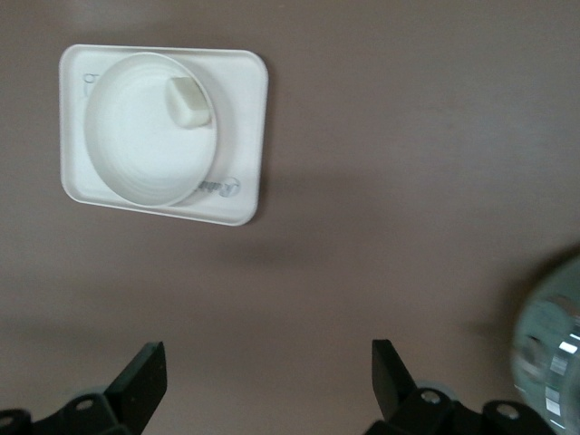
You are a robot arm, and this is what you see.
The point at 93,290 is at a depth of 22.0 inches.
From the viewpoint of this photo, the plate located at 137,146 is 19.3 inches away.
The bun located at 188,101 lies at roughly 17.2 inches from the camera.
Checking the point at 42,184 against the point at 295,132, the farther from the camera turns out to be the point at 42,184.
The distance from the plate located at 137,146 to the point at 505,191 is 18.6 inches.
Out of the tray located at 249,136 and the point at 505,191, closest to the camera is the point at 505,191.
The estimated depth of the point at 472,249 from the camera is 16.1 inches.
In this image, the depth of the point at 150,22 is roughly 18.1 inches.
